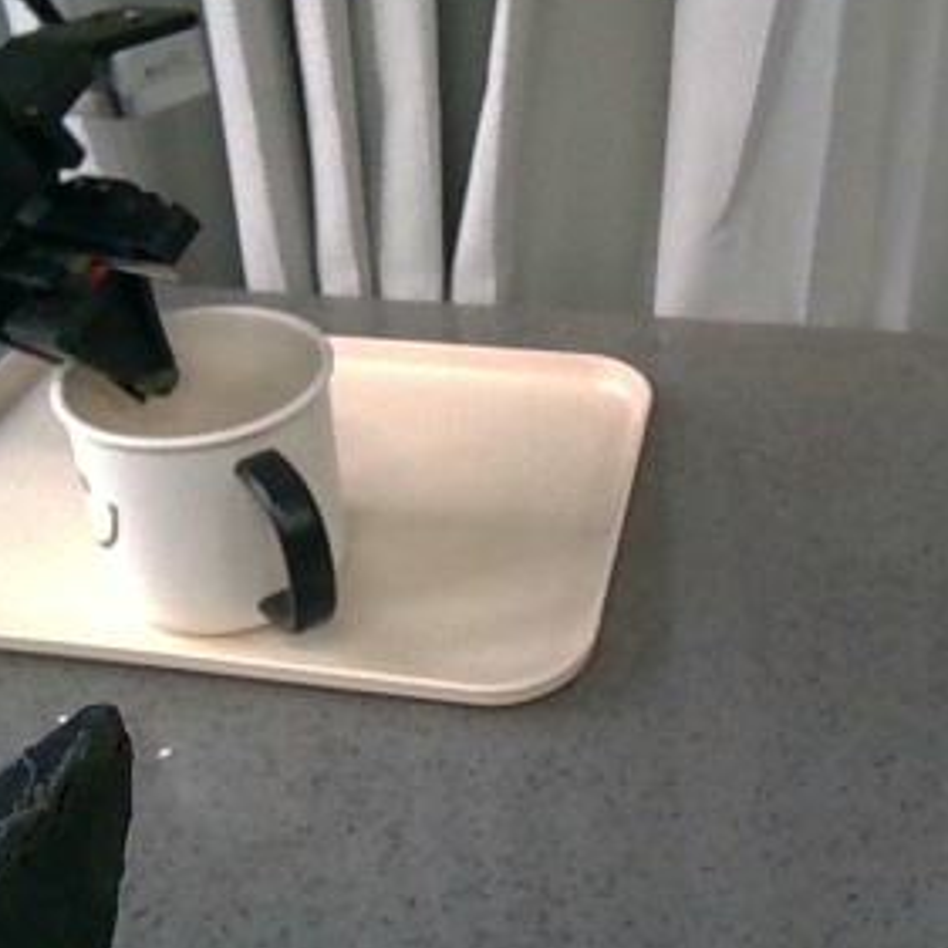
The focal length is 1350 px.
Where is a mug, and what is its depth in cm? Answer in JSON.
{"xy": [190, 517], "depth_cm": 43.3}
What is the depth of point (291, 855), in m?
0.40
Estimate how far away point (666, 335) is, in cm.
67.4
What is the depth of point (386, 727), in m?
0.44
